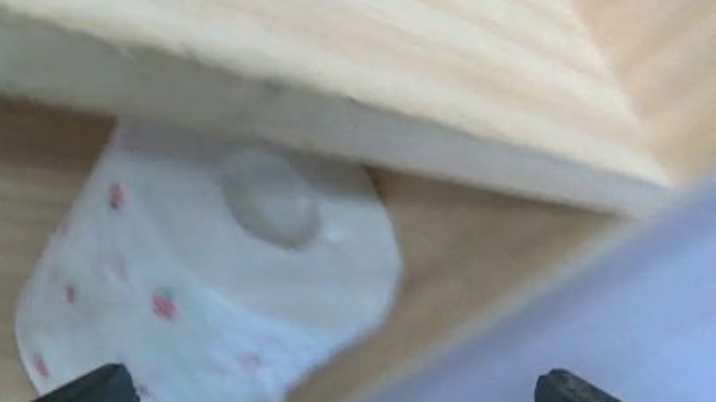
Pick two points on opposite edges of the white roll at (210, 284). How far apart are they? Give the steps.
Actual size ≈ 9.4 cm
Opposite edges: (75, 205), (329, 355)
Apparent size = √((329 − 75)² + (355 − 205)²) = 295 px
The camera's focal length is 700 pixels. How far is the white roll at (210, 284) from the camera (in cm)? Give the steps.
Depth = focal length × actual size ÷ apparent size = 700 × 9.4 ÷ 295 = 22.3 cm
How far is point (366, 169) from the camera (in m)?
0.28
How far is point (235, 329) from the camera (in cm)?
21.5
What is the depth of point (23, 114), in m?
0.33
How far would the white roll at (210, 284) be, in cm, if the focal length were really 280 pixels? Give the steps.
Depth = focal length × actual size ÷ apparent size = 280 × 9.4 ÷ 295 = 8.9 cm
